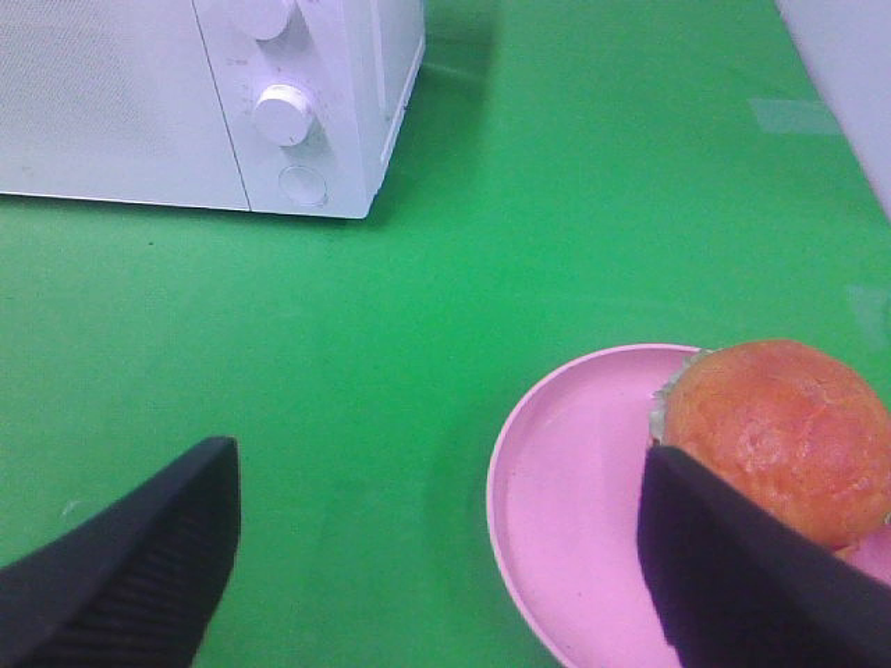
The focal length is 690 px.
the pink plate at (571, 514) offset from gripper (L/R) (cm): right 7.1
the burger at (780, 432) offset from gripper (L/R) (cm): right 13.6
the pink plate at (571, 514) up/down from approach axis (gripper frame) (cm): down 16.4
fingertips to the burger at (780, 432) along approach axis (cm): 13.9
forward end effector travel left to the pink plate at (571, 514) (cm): 20.7
